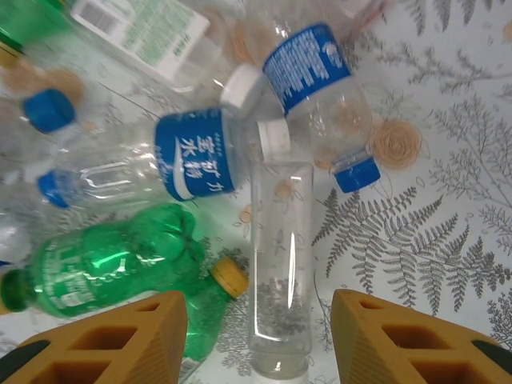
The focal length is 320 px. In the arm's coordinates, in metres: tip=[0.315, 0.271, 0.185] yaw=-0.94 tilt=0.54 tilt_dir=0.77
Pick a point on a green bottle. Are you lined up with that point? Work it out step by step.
Green bottle: pixel (91, 268)
Spot straight below the gripper: (272, 256)
Gap right in the image ≈ -0.120 m
Gap up in the image ≈ -0.008 m
Image right, in the arm's axes = (cos(yaw), sin(yaw)) = (cos(-0.94), sin(-0.94)) = (0.590, -0.808)
Image up, in the arm's axes = (-sin(yaw), cos(yaw)) = (0.808, 0.590)
Move = gap right × image right + gap up × image up = -0.120 × (0.590, -0.808) + (-0.008) × (0.808, 0.590) = (-0.077, 0.092) m
New position = tip + move = (0.315, 0.271) + (-0.077, 0.092) = (0.238, 0.363) m
Distance to move = √((-0.077)² + 0.092²) = 0.120 m
Lined up (within 0.02 m)? 0.120 ≥ 0.02, so no
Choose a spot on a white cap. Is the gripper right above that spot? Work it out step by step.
White cap: pixel (244, 88)
Spot straight below the gripper: (272, 256)
Gap right in the image ≈ -0.018 m
Gap up in the image ≈ 0.116 m
Image right, in the arm's axes = (cos(yaw), sin(yaw)) = (cos(-0.94), sin(-0.94)) = (0.590, -0.808)
Image up, in the arm's axes = (-sin(yaw), cos(yaw)) = (0.808, 0.590)
Move = gap right × image right + gap up × image up = -0.018 × (0.590, -0.808) + 0.116 × (0.808, 0.590) = (0.083, 0.083) m
New position = tip + move = (0.315, 0.271) + (0.083, 0.083) = (0.398, 0.354) m
Distance to move = √(0.083² + 0.083²) = 0.117 m
Lined up (within 0.02 m)? 0.117 ≥ 0.02, so no
